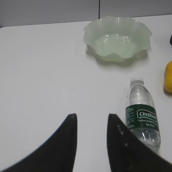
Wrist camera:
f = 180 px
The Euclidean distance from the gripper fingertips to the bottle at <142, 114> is 9.8 inches.
